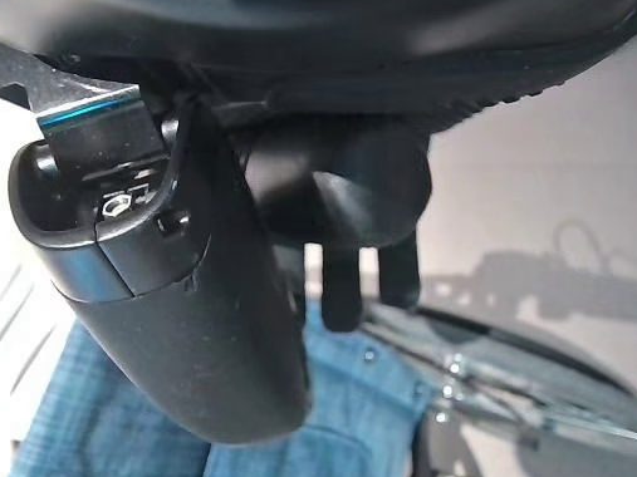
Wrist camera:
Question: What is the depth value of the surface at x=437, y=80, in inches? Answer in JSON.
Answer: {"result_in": 2.6}

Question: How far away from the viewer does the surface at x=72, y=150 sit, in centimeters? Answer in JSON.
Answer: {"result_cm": 6.1}

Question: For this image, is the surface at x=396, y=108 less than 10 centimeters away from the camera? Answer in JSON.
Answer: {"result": true}

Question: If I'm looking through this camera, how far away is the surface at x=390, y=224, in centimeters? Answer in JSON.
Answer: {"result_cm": 9.5}

